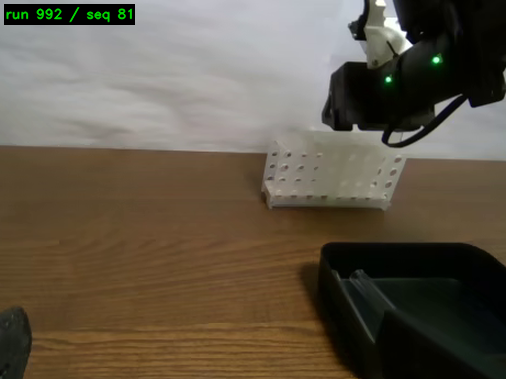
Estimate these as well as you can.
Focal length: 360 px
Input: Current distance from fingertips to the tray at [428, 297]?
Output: ~36 centimetres.
